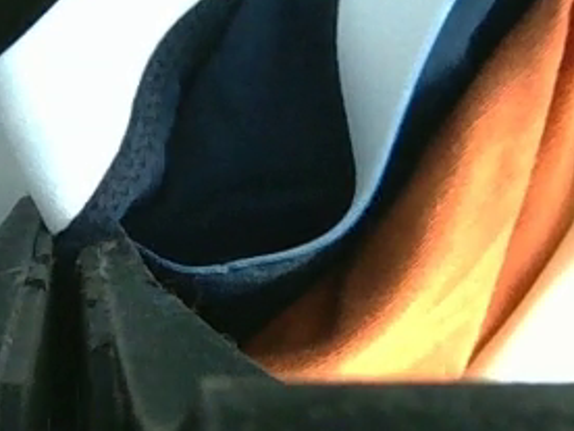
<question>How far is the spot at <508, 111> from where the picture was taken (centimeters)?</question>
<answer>Looks like 14.6 centimeters.</answer>
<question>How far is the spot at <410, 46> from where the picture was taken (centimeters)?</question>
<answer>Looks like 13.3 centimeters.</answer>
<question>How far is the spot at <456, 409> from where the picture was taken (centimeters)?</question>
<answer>Looks like 3.6 centimeters.</answer>
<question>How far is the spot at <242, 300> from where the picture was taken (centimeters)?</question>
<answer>Looks like 14.6 centimeters.</answer>
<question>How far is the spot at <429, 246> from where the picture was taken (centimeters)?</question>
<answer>Looks like 14.4 centimeters.</answer>
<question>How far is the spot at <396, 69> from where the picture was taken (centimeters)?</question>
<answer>Looks like 13.5 centimeters.</answer>
